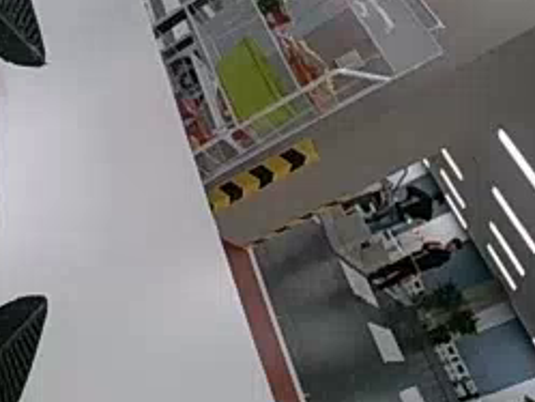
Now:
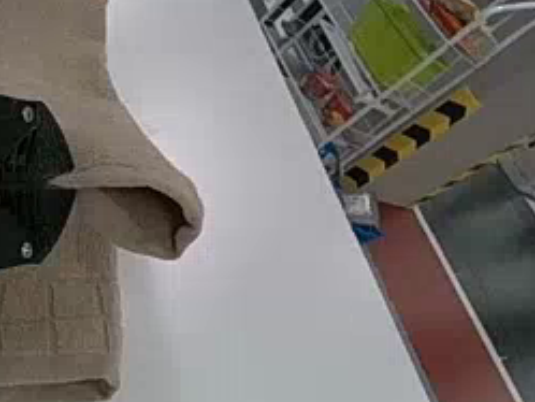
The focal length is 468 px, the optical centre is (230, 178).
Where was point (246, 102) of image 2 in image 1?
[126, 54]
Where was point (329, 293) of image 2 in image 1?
[184, 235]
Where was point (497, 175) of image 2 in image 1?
[320, 234]
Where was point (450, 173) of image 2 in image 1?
[284, 218]
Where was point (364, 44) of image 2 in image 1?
[228, 80]
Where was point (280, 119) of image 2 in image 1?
[156, 82]
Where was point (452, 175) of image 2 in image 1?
[286, 220]
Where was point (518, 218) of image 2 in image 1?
[332, 275]
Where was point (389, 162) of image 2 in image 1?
[234, 197]
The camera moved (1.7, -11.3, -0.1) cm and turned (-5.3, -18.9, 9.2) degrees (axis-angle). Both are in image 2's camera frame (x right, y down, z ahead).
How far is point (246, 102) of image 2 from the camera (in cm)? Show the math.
Same point in image 1: (126, 54)
Lens distortion: small
With the camera's turn undone = (126, 54) rotated by (5.3, 18.9, -9.2) degrees = (259, 16)
Shift in y = 16 − 102 = -86 px
Pixels from centre = 16 − 178 = -162 px
Depth = (focal length × move down − pixels from centre × move ahead) ÷ shift = (468 × (-11.3) − (-162) × (-0.1)) ÷ (-86) = (-5288.4 − 16.2) ÷ (-86) = -5304.6 ÷ (-86) = 61.7 cm
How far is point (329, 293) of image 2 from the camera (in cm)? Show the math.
Same point in image 1: (184, 235)
Lens distortion: small
With the camera's turn undone = (184, 235) rotated by (5.3, 18.9, -9.2) degrees = (346, 186)
Shift in y = 186 − 293 = -107 px
Pixels from centre = 186 − 178 = 8 px
Depth = (focal length × move down − pixels from centre × move ahead) ÷ shift = (468 × (-11.3) − 8 × (-0.1)) ÷ (-107) = (-5288.4 − (-0.8)) ÷ (-107) = -5287.6 ÷ (-107) = 49.4 cm
